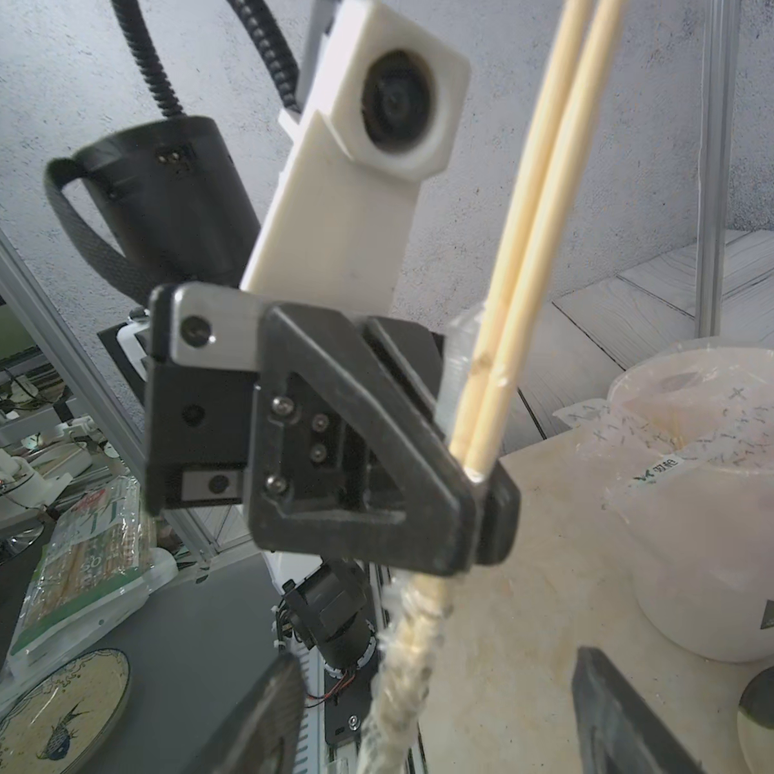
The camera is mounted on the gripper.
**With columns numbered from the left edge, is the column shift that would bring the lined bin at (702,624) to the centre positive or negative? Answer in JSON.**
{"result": "negative"}

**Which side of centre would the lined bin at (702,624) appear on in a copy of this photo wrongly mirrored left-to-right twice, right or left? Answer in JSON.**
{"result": "right"}

